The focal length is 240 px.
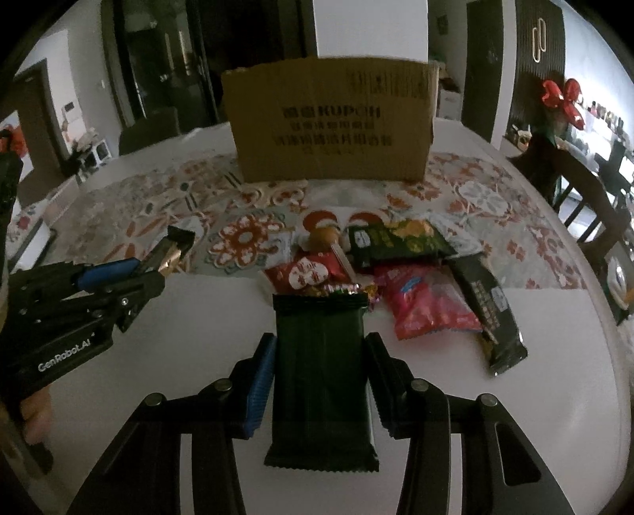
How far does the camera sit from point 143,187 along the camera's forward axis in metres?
0.365

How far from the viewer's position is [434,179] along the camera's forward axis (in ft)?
0.910

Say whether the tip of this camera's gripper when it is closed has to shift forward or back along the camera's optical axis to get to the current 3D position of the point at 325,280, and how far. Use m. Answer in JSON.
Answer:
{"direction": "forward", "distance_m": 0.035}

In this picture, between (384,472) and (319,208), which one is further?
(319,208)

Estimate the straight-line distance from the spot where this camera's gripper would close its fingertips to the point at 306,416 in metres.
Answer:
0.047

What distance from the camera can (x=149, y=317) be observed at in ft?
0.554

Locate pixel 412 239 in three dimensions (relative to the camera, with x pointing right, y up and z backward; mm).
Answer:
(73, 26, -185)

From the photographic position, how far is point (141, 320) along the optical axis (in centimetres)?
16.7

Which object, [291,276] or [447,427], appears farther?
[291,276]

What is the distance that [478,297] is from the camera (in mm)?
141

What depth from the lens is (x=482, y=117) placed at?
192.5 centimetres

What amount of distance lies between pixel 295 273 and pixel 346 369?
81 mm

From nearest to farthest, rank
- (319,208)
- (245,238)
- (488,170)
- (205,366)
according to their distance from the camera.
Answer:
1. (205,366)
2. (245,238)
3. (319,208)
4. (488,170)

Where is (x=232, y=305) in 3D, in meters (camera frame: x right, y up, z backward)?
(-0.066, -0.024, -0.174)

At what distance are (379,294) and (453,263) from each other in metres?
0.060

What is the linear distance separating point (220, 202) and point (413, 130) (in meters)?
0.239

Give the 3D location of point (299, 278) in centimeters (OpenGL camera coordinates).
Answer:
(-1.4, -0.4, -16.3)

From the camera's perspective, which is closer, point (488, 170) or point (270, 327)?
point (270, 327)

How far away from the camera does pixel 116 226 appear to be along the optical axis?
281mm

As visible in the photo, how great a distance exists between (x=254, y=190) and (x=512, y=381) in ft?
1.056

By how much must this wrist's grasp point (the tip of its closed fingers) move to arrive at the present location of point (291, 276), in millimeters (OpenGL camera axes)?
(-21, 34, -35)

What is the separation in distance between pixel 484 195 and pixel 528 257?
0.110m

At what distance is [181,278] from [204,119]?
1696 millimetres

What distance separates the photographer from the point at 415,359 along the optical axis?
138 millimetres

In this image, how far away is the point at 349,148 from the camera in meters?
0.247

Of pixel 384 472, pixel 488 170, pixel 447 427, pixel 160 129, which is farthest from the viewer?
pixel 160 129

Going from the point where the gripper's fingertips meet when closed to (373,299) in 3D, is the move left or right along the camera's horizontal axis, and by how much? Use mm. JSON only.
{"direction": "right", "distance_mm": 34}
